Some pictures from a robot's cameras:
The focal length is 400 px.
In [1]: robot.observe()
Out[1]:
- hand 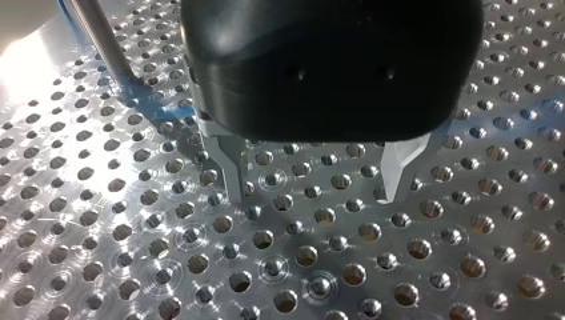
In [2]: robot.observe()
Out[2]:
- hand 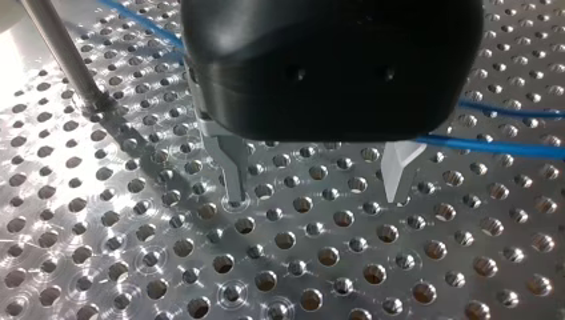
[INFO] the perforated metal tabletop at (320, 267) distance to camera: 17.1 cm.
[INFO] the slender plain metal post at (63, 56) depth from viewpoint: 20.7 cm.
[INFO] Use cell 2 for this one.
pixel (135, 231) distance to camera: 18.7 cm.
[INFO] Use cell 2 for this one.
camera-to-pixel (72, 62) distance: 21.2 cm.
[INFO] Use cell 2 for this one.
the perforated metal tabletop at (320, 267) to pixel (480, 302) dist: 6.4 cm.
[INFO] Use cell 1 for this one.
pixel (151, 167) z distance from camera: 20.4 cm.
